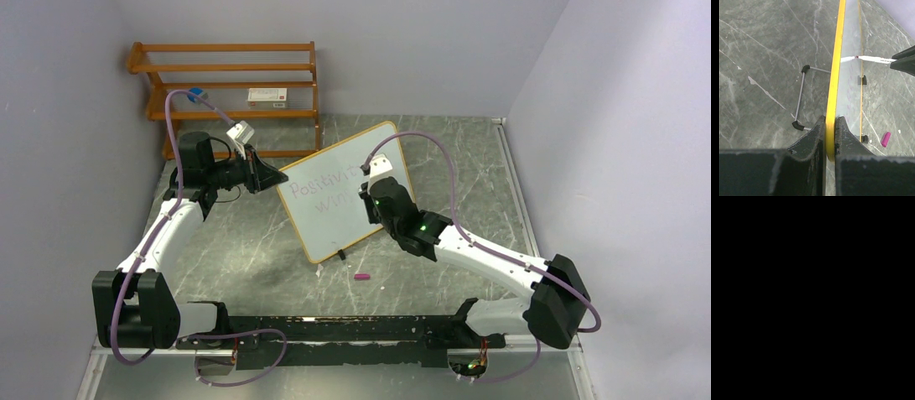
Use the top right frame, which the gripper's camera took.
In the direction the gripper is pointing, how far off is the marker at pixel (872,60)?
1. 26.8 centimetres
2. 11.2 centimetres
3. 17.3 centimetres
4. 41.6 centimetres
3.
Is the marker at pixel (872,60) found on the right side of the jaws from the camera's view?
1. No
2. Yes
2.
